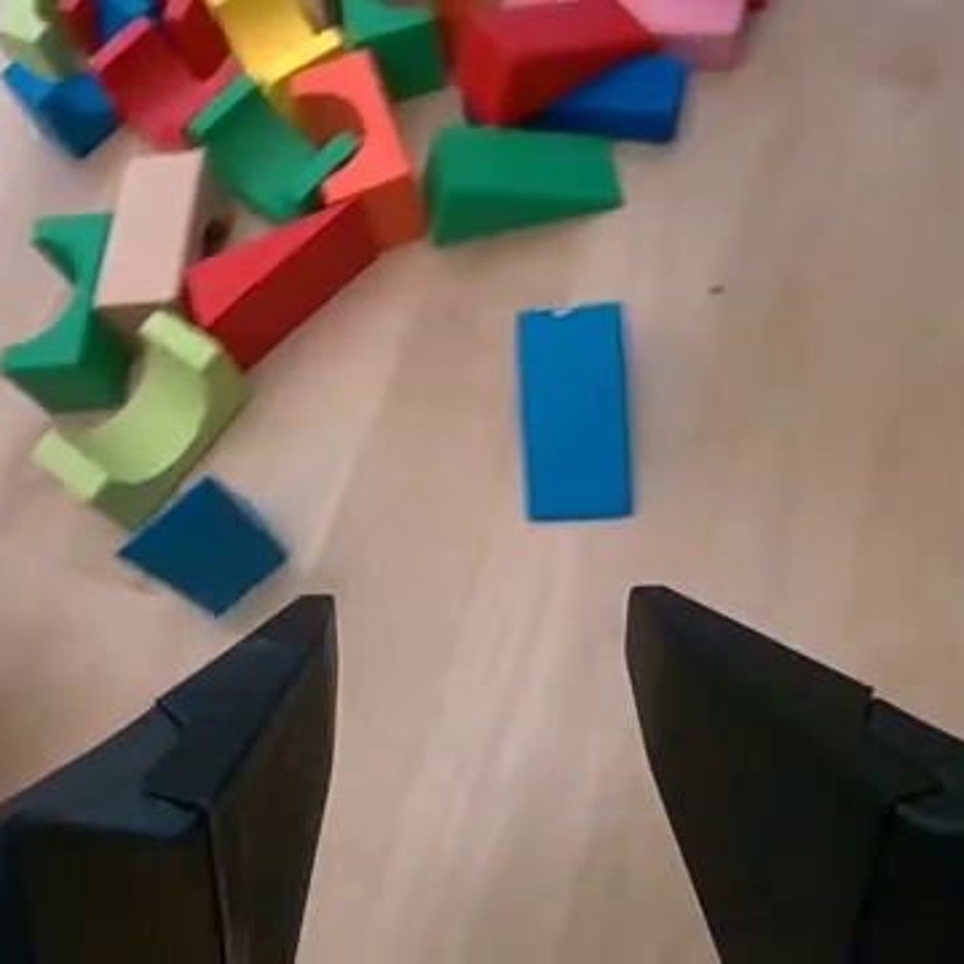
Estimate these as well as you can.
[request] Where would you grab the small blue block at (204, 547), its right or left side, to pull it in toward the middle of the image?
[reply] right
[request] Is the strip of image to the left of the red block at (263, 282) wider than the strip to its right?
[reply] no
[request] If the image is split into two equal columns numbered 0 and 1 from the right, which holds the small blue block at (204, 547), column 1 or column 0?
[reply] column 1
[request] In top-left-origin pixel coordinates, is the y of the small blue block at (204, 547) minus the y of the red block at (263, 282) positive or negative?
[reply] positive
